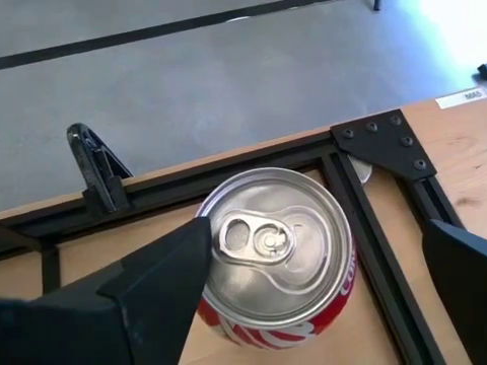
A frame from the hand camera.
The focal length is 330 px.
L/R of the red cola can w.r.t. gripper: left
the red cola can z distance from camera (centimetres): 10.5
